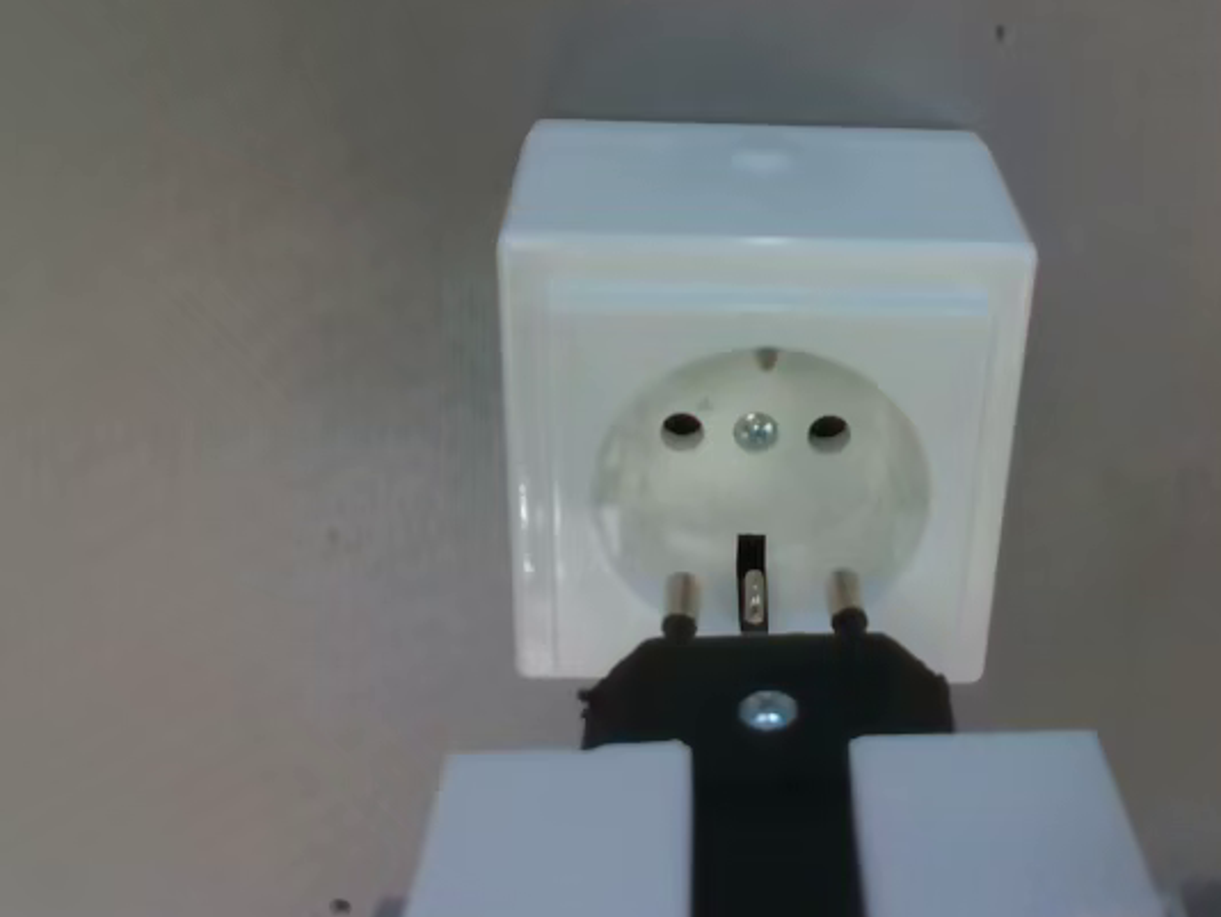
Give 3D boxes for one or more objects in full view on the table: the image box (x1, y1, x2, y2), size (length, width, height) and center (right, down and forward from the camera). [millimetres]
1. white power socket: [498, 121, 1036, 681]; [58, 58, 51]; [18, -11, 178] mm

